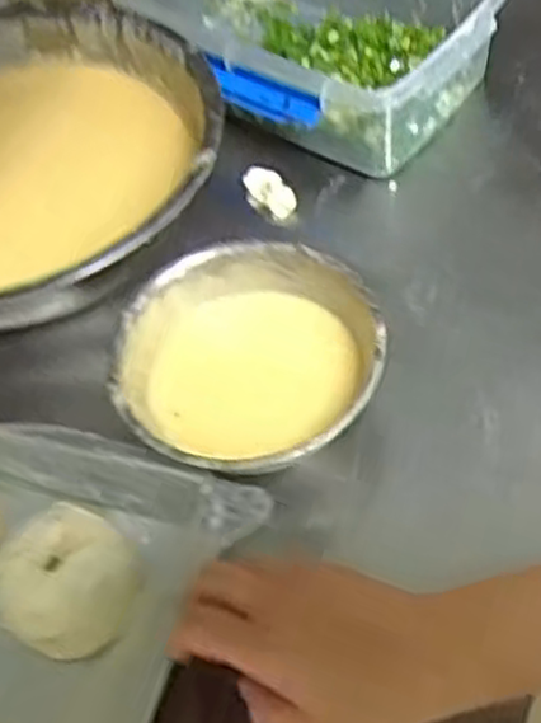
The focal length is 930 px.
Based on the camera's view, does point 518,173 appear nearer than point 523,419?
No

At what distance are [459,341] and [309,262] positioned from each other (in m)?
0.12

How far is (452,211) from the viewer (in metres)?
0.71

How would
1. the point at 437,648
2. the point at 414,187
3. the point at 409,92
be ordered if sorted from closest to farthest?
1. the point at 437,648
2. the point at 409,92
3. the point at 414,187

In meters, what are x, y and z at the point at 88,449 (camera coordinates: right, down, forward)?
(-0.108, 0.051, 0.580)

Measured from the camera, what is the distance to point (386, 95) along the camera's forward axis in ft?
2.20

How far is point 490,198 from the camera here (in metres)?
0.72

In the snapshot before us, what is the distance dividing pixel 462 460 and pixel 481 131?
31.3 centimetres

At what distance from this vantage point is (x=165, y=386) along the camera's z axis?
0.60m

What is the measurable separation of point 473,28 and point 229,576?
46.9cm

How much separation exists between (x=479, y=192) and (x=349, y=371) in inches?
8.53

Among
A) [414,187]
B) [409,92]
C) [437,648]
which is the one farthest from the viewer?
[414,187]

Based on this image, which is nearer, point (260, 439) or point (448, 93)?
point (260, 439)

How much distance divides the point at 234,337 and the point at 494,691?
11.26 inches

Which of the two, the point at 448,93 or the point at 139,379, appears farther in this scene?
the point at 448,93

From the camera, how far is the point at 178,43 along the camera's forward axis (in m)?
0.73

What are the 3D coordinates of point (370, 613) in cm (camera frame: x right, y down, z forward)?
(4.6, 11.3, 42.8)

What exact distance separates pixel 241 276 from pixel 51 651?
0.833 feet

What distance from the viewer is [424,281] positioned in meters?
0.67

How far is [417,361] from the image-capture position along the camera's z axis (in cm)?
62.5

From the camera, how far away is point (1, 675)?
0.55 m

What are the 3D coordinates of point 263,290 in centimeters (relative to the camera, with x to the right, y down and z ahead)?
(-0.4, -4.9, 63.7)

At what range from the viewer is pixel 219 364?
612 mm
